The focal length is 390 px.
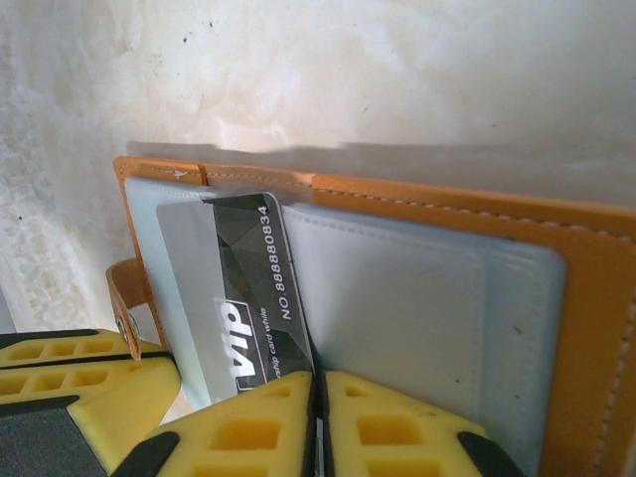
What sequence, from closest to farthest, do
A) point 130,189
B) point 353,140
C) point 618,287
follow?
point 618,287 < point 353,140 < point 130,189

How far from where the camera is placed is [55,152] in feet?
0.681

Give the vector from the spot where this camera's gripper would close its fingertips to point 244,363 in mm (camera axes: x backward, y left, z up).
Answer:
(-16, 21, 2)

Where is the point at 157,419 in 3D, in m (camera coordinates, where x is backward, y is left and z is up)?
(-0.145, 0.060, -0.066)

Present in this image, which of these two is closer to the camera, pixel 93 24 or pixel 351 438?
pixel 351 438

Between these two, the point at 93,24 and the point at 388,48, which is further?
the point at 93,24

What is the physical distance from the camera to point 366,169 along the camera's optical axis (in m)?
0.080

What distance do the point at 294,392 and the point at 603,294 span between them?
0.183 ft

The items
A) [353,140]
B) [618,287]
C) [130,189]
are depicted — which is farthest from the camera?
[130,189]

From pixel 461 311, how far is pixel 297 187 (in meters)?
0.043

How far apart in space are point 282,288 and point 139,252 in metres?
0.086

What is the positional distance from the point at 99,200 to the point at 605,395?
0.650 feet

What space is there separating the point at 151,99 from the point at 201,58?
3.3 cm

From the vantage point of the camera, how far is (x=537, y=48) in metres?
0.055

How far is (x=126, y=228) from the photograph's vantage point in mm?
172

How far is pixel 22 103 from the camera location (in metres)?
0.221

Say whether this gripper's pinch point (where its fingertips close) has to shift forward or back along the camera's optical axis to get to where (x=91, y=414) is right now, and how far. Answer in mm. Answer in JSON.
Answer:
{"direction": "forward", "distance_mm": 29}

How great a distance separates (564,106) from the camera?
0.179 feet

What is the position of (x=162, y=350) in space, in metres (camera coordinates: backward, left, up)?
(-0.154, 0.062, -0.042)

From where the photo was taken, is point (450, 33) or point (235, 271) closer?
point (450, 33)

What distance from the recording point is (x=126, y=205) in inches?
5.72

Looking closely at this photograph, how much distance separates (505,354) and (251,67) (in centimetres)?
8.1

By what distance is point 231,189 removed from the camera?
100 millimetres

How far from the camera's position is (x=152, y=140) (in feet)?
0.442

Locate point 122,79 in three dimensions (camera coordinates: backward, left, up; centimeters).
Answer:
(-13.6, 6.9, 5.8)

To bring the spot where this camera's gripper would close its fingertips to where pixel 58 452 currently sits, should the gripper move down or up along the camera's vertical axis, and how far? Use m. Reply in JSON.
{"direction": "down", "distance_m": 0.030}

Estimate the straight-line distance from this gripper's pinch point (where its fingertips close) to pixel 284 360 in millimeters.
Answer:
12
